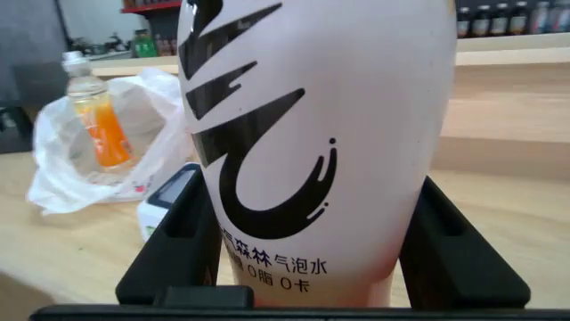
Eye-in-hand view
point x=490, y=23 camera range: 58.4in
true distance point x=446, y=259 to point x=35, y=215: 24.9in
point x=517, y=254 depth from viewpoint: 12.1in
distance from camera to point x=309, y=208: 2.7in
